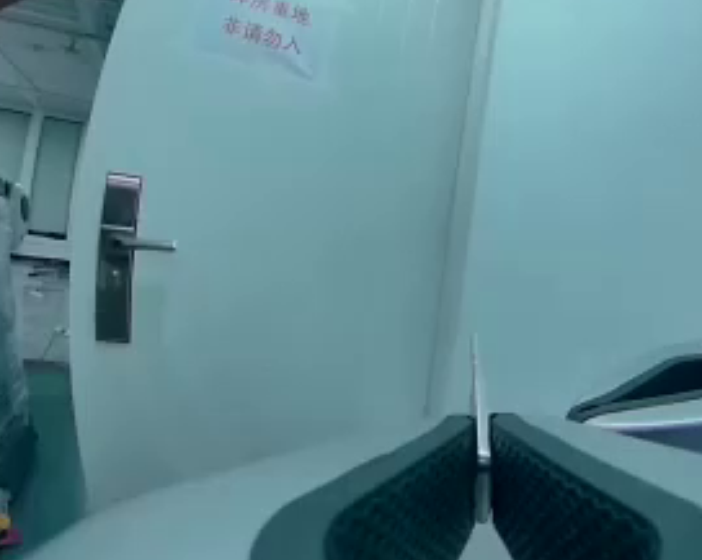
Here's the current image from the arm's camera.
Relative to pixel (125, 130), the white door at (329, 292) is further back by 0.210m.
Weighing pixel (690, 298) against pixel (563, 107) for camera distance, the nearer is pixel (690, 298).
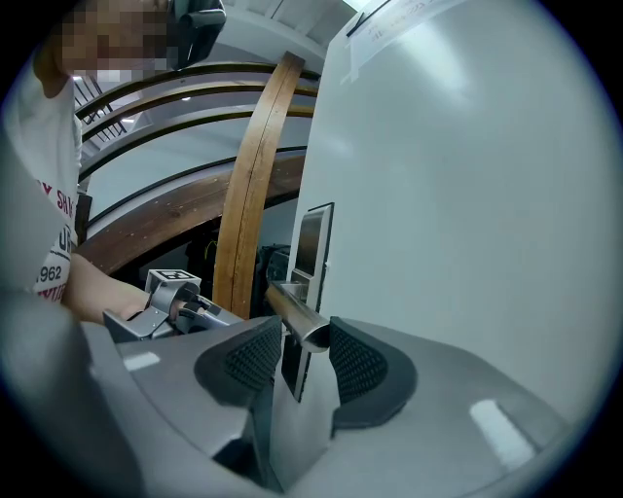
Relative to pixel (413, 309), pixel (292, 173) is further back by 0.701m.
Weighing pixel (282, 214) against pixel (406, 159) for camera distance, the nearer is pixel (406, 159).
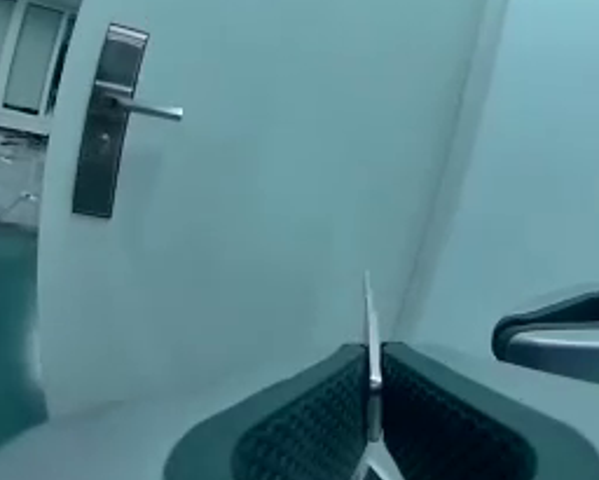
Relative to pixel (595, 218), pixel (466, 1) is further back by 0.154m.
